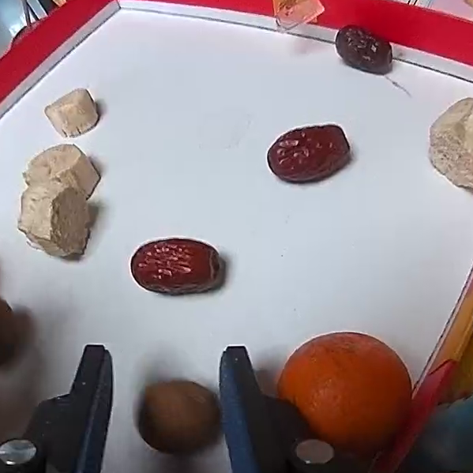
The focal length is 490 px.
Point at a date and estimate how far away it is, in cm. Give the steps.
Position in the image: (304, 153)
Edge pixels: (305, 127), (311, 181)
Span in pixels = sqrt((311 - 305)^2 + (181 - 127)^2) = 54 px
True span ≈ 1.9 cm
Depth = focal length * true span / span in pixels = 490 * 1.9 / 54 = 17.2 cm
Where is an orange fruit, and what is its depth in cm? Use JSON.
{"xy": [348, 384], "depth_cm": 10.0}
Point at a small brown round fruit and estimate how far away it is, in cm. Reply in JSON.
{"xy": [177, 421], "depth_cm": 12.1}
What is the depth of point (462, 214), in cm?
14.1
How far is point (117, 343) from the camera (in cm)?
15.8
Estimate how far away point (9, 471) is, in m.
0.070
